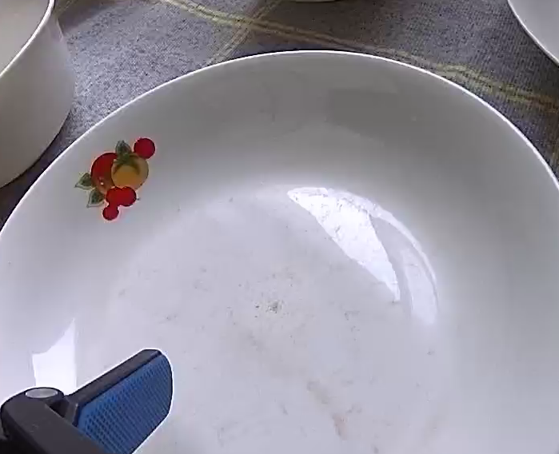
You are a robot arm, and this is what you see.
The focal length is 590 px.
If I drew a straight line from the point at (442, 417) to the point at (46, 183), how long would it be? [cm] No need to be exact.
approximately 15 cm
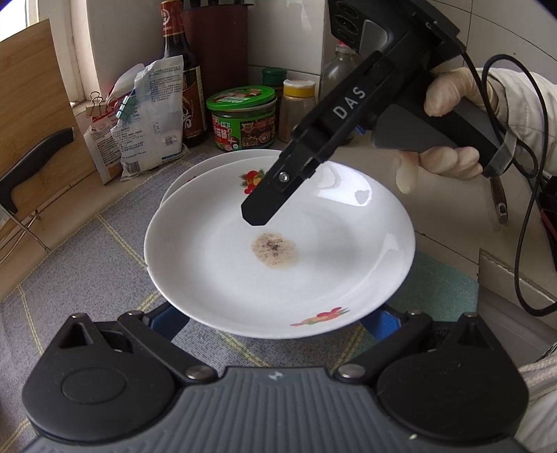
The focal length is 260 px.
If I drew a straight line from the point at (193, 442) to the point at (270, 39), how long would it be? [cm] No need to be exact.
approximately 49 cm
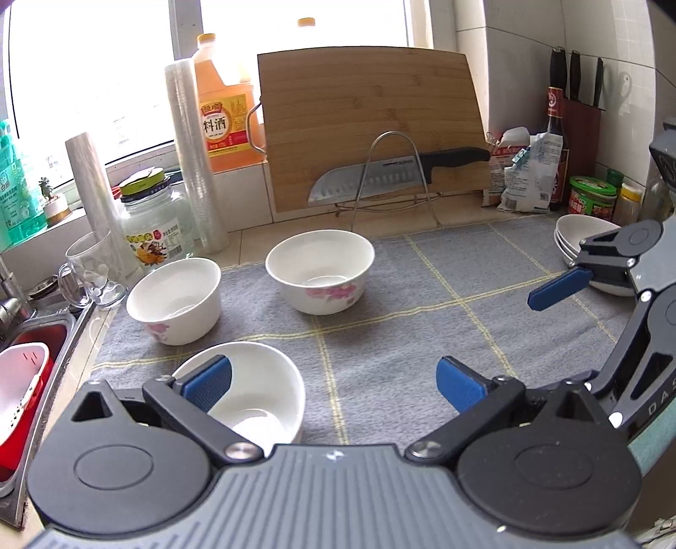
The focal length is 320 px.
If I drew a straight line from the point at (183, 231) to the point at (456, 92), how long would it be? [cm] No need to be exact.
approximately 49 cm
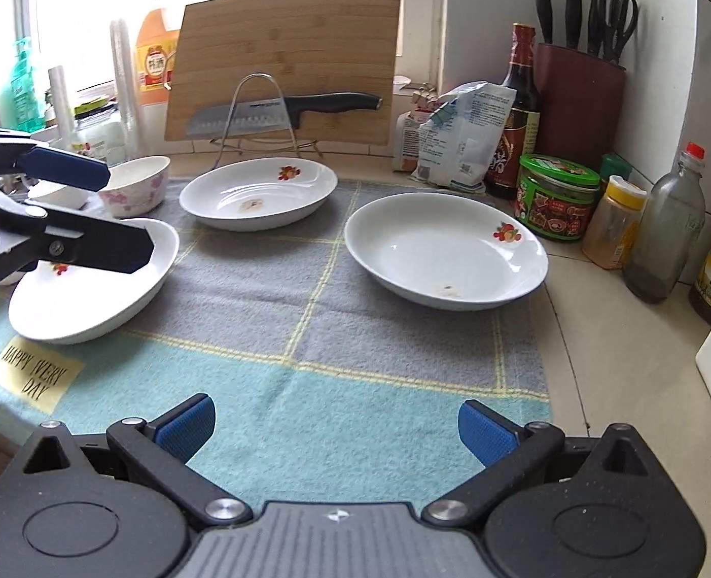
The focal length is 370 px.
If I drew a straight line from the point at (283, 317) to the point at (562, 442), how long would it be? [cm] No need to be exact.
approximately 23 cm
